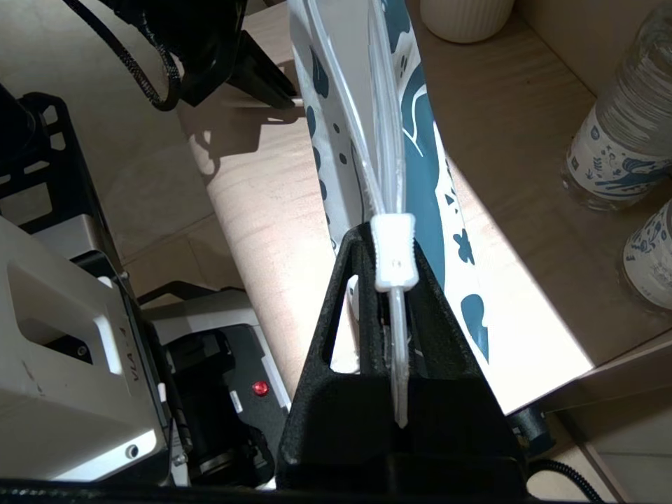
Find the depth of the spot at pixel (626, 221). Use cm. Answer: 35.8 centimeters.
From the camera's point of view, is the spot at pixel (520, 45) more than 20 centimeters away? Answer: Yep.
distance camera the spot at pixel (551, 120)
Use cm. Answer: 40.2 centimeters.
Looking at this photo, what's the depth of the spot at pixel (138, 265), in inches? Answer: 50.9 inches.
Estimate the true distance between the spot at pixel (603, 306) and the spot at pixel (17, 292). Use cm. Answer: 44.1 centimeters.
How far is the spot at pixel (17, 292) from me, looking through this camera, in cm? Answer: 33.8 centimeters.
